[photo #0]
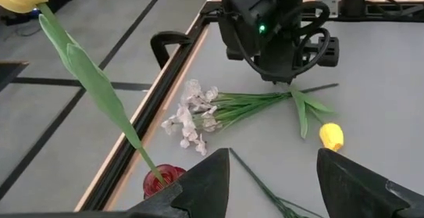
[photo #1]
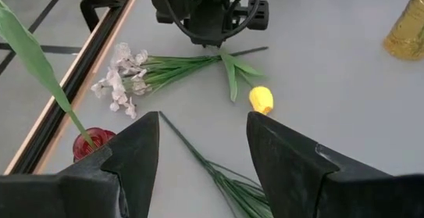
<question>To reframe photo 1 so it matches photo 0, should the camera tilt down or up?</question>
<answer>Up.</answer>
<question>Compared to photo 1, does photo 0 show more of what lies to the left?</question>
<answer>Yes.</answer>
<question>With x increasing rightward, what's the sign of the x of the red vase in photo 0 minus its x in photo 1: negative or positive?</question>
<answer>Positive.</answer>
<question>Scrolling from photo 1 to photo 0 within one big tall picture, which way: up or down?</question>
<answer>Up.</answer>
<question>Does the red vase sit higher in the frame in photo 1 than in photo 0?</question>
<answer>Yes.</answer>
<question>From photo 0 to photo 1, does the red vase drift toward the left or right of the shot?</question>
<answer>Left.</answer>
